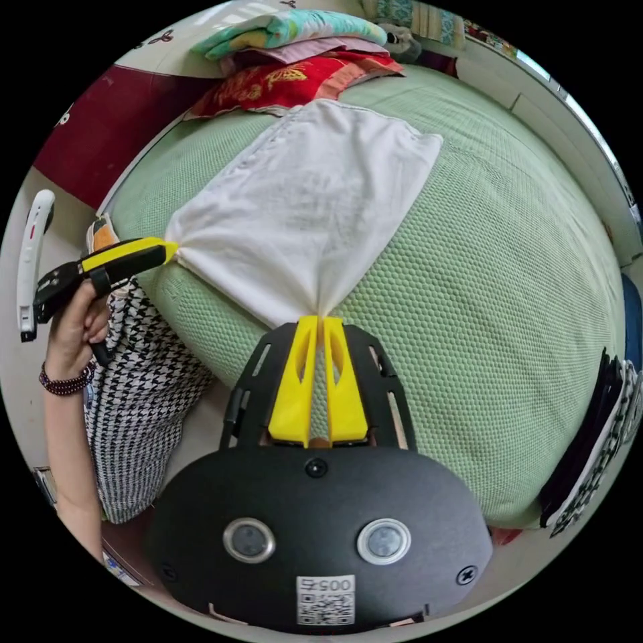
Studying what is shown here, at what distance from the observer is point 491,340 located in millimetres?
160

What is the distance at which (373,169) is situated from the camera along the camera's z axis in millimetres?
169

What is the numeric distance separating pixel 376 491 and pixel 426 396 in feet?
0.536

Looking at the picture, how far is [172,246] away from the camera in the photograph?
190 mm

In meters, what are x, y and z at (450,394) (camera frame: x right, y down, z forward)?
(0.136, 0.073, 0.166)

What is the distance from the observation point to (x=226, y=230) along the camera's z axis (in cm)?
19.5

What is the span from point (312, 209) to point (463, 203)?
0.187m

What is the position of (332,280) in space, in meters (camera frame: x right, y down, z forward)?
(0.009, -0.044, 0.178)

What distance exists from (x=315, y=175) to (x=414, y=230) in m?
0.137

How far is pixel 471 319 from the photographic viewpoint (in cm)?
16.4

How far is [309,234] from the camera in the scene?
0.187 m

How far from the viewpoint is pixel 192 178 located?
0.222 m

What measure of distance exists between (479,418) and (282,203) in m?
0.343

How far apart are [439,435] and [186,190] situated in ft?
1.675

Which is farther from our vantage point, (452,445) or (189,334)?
(189,334)

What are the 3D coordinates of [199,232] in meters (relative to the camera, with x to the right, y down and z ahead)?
(-0.164, -0.125, 0.200)

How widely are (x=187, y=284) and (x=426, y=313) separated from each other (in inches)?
11.40

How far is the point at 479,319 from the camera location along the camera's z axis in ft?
0.533

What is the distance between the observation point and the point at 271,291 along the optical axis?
191 mm

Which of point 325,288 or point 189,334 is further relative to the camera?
point 189,334
